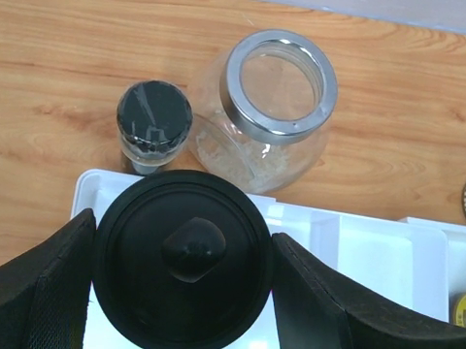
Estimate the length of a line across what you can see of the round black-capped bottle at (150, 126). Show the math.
True size ≈ 3.9 cm
Edge pixels: (119, 132), (191, 120)
Apparent size = √((191 - 119)² + (132 - 120)²) = 73 px
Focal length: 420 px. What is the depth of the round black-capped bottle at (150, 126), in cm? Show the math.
Depth = focal length · true size / apparent size = 420 · 3.9 / 73 = 22.4 cm
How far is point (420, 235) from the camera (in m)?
0.314
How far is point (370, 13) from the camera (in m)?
0.389
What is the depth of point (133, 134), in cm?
22.0
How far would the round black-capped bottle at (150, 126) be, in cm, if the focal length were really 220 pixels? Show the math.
Depth = focal length · true size / apparent size = 220 · 3.9 / 73 = 11.8 cm
